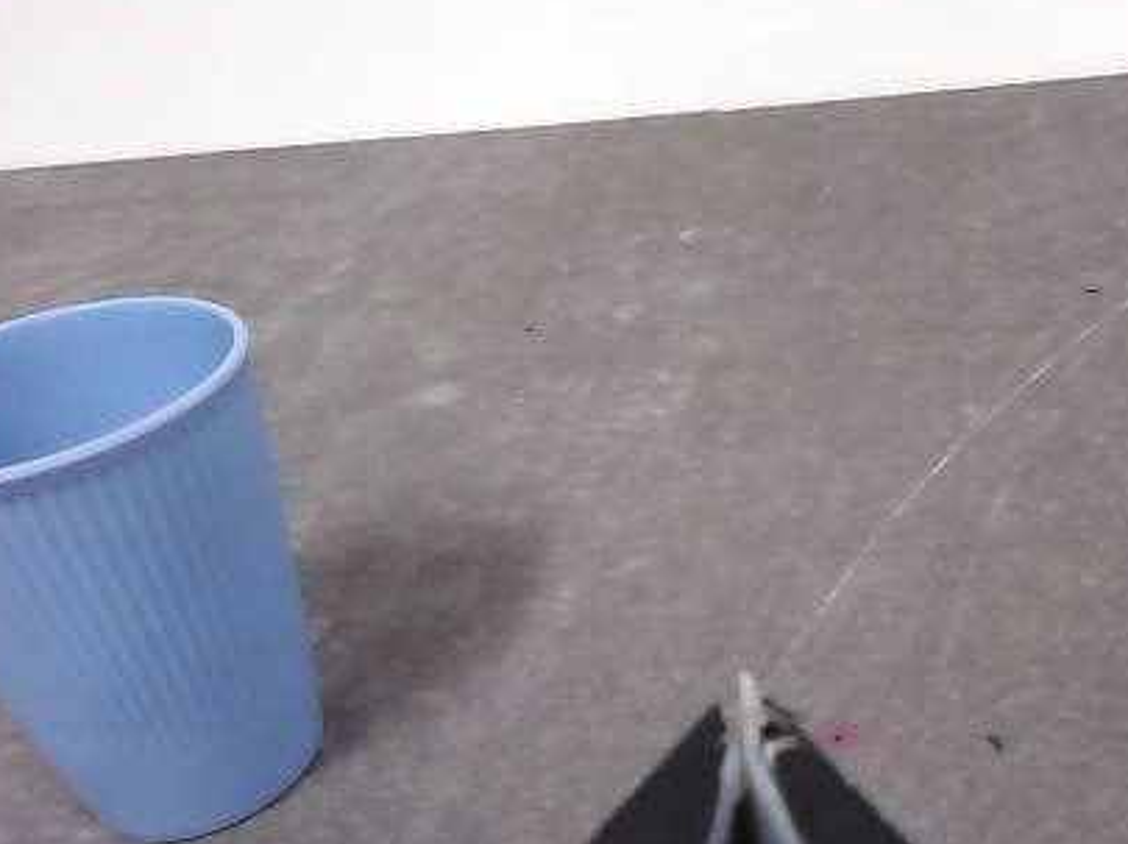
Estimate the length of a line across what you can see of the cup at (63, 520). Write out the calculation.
True span ≈ 12.4 cm
Endpoints: (22, 318), (128, 834)
Span in the image = √((128 - 22)² + (834 - 318)²) = 527 px
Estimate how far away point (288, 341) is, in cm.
52.3
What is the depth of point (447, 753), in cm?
31.2
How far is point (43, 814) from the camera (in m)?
0.308
